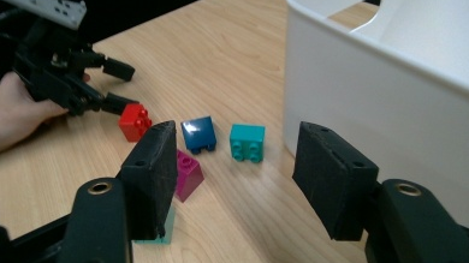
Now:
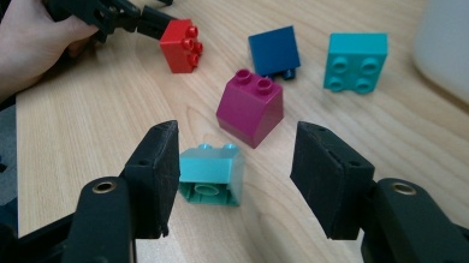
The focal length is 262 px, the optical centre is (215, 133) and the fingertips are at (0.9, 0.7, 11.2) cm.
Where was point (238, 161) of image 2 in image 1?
[172, 211]
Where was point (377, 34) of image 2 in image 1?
[259, 126]
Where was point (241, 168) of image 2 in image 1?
[173, 216]
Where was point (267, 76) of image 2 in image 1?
[195, 149]
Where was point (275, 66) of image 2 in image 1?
[200, 142]
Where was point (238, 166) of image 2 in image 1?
[172, 214]
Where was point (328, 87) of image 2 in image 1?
[234, 157]
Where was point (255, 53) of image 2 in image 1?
[186, 133]
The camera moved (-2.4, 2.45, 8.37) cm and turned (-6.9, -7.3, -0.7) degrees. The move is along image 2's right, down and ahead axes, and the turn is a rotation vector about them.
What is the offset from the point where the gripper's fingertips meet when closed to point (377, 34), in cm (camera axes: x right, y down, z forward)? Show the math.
Match in image 1: (259, 126)
Lens distortion: small
Without the rotation = (259, 126) rotated by (6.9, 7.3, 0.7) degrees = (295, 94)
Disparity in x = 295 - 377 = -82 px
Pixels from centre = 295 - 215 = 80 px
Depth = (focal length * move right - pixels from centre * move ahead) / disparity = (262 * (-2.4) - 80 * 8.37) / (-82) = (-628.8 - 669.6) / (-82) = -1298.4 / (-82) = 15.8 cm
Right of the camera = (x - centre x) * depth / focal length = (377 - 215) * 15.8 / 262 = 9.8 cm
Down from the camera = (y - centre y) * depth / focal length = (34 - 133) * 15.8 / 262 = -6.0 cm
Offset = (right, down, depth) - fingertips = (9.8, -6.0, 15.8) - (0.9, 0.7, 11.2) = (8.9, -6.7, 4.6) cm
Between the fingers? no
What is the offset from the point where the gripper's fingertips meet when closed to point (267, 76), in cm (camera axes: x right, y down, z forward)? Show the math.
Match in image 1: (195, 149)
Lens distortion: small
Without the rotation = (195, 149) rotated by (6.9, 7.3, 0.7) degrees = (228, 117)
Disparity in y = 117 - 76 = 41 px
Pixels from centre = 117 - 133 = -16 px
Depth = (focal length * move down - pixels from centre * move ahead) / disparity = (262 * 2.45 - (-16) * 8.37) / 41 = (641.9 - (-133.92)) / 41 = 775.82 / 41 = 18.9 cm
Right of the camera = (x - centre x) * depth / focal length = (267 - 215) * 18.9 / 262 = 3.8 cm
Down from the camera = (y - centre y) * depth / focal length = (76 - 133) * 18.9 / 262 = -4.1 cm
Offset = (right, down, depth) - fingertips = (3.8, -4.1, 18.9) - (0.9, 0.7, 11.2) = (2.9, -4.8, 7.7) cm
Between the fingers? no
